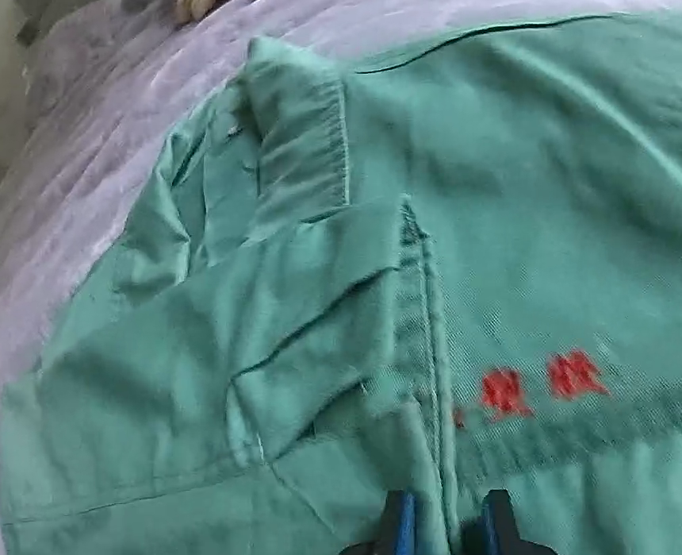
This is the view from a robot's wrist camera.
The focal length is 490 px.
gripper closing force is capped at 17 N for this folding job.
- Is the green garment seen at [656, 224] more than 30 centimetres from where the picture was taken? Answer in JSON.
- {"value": false}
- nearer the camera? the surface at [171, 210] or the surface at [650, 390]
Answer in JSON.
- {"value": "surface at [650, 390]"}
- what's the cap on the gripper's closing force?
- 17 N
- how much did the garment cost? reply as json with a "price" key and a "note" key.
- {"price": null, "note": "can't tell the price from a photo"}
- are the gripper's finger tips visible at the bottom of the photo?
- yes, they are
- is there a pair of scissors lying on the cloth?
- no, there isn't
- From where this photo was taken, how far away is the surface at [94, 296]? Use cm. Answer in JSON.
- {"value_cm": 29.6}
